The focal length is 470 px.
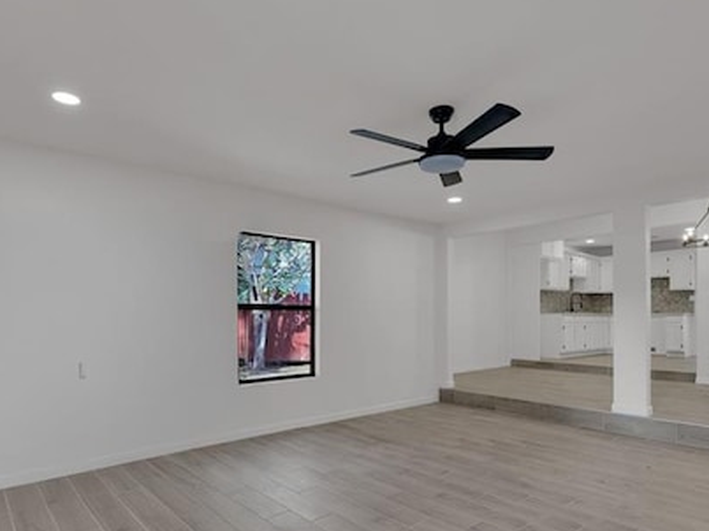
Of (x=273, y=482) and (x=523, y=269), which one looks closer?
(x=273, y=482)

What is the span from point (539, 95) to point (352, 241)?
10.4 feet

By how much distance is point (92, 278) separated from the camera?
12.3 feet

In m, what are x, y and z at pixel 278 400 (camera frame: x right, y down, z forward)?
(-0.82, 1.46, 4.90)

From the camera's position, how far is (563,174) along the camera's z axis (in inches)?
180

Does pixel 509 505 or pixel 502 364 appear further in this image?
pixel 502 364

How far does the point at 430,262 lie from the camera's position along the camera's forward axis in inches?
270

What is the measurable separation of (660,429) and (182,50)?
206 inches

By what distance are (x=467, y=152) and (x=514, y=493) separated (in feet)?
7.68

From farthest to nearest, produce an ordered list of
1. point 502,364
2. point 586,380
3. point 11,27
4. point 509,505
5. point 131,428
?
1. point 502,364
2. point 586,380
3. point 131,428
4. point 509,505
5. point 11,27

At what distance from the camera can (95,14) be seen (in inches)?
83.7

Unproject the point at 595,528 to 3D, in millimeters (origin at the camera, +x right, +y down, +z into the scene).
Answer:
(1403, 1546, 2705)

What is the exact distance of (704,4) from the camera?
7.17 feet

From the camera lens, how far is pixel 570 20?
2.26m

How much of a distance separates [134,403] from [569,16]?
13.1ft

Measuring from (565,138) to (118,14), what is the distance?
3.01 meters

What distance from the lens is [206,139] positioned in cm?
357

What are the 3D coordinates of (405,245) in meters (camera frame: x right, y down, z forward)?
(0.68, -0.25, 6.52)

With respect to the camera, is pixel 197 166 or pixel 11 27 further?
pixel 197 166

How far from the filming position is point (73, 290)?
12.0ft

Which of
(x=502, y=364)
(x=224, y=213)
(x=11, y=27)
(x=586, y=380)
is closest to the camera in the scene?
(x=11, y=27)

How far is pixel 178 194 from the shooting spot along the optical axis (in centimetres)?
434

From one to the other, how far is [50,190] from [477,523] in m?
3.90
